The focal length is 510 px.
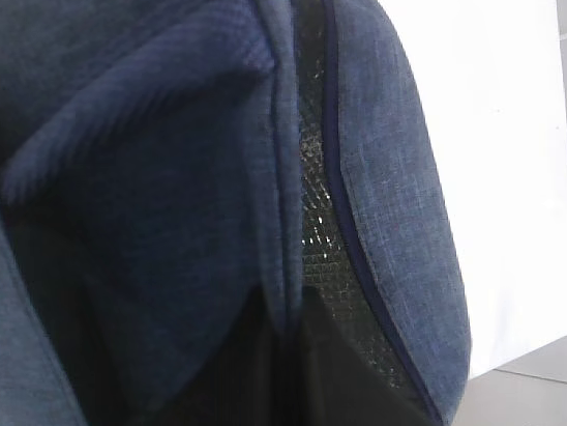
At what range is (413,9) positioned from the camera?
44.8 cm

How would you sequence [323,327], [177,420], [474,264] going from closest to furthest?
1. [177,420]
2. [323,327]
3. [474,264]

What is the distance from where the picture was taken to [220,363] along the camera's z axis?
0.279 feet

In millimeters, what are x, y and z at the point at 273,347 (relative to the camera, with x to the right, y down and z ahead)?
(-2, 24, 94)

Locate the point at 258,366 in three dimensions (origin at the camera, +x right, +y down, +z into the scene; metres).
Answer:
(-0.004, 0.025, 0.084)

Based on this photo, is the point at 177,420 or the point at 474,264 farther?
the point at 474,264

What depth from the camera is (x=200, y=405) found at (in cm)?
7.3

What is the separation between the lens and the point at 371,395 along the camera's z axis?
77 mm

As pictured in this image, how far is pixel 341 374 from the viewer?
0.082 meters

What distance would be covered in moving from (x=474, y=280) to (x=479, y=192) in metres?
0.087

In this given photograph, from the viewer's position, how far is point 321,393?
7.7 centimetres

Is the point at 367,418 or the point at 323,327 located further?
the point at 323,327

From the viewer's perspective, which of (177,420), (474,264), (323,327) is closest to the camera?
(177,420)

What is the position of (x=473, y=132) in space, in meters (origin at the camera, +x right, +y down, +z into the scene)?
(0.188, -0.080, 0.508)

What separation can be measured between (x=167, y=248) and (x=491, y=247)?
0.475 metres

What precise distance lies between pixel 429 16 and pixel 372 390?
0.455m

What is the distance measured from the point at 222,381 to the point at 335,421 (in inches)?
0.75

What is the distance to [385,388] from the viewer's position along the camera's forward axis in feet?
0.259

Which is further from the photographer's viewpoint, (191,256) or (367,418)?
(191,256)

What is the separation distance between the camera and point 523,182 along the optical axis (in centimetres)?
57.6

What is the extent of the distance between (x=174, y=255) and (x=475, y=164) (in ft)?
1.486

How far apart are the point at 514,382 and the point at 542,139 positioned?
474 mm

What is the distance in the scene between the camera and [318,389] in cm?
7.8
